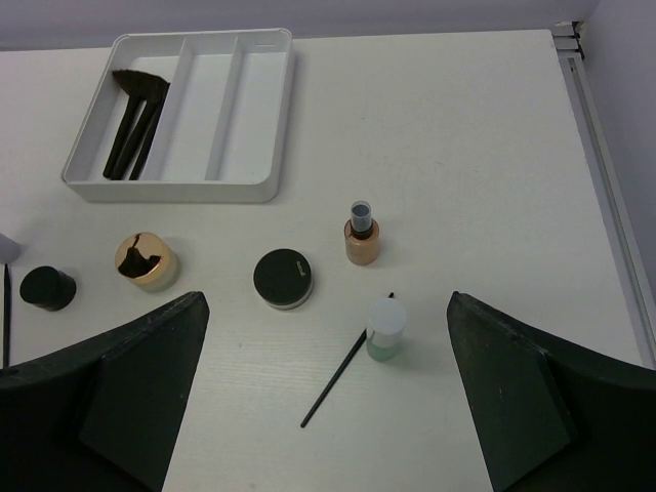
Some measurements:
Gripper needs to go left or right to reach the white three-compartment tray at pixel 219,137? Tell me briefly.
Looks like left.
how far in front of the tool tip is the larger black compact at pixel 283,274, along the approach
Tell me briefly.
It's 0.177 m.
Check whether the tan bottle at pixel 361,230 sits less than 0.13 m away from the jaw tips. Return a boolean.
false
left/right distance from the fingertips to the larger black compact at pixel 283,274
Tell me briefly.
About 0.045 m left, I think.
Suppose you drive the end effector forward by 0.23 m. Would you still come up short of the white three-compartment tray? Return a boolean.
true
